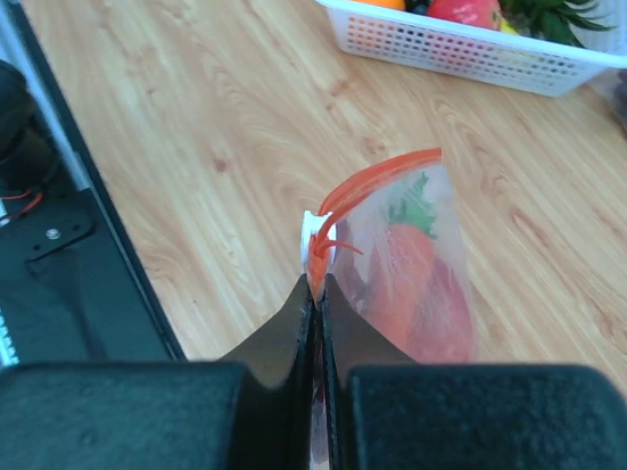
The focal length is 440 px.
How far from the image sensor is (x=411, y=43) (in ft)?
1.540

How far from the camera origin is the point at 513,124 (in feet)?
1.643

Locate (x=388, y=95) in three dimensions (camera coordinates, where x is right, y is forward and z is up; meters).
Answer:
(0.088, 0.512, 0.164)

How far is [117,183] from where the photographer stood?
18.40 inches

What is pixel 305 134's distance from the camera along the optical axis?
1.612ft

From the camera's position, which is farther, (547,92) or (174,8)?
(174,8)

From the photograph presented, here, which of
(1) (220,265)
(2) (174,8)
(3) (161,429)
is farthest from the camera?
(2) (174,8)

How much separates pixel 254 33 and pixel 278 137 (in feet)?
0.506

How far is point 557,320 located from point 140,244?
1.370 feet

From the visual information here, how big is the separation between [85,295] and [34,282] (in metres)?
0.052

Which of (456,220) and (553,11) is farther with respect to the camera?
(553,11)

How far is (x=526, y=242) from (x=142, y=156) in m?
0.417

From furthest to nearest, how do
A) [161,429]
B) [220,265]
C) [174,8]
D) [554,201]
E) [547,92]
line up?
[174,8] > [547,92] > [554,201] > [220,265] > [161,429]

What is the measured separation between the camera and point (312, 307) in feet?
0.373

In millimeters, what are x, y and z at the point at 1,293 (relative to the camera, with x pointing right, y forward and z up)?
(-295, 419, -55)

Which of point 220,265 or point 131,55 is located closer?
point 220,265

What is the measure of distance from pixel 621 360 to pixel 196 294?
1.346ft

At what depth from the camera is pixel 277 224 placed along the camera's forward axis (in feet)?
1.488

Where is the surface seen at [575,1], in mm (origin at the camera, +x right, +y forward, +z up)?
(293, 477, 261)

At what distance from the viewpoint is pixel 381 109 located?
505 mm

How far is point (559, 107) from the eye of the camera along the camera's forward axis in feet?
1.673

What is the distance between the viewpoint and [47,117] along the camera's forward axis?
1.621 ft

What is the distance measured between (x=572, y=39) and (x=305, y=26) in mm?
311
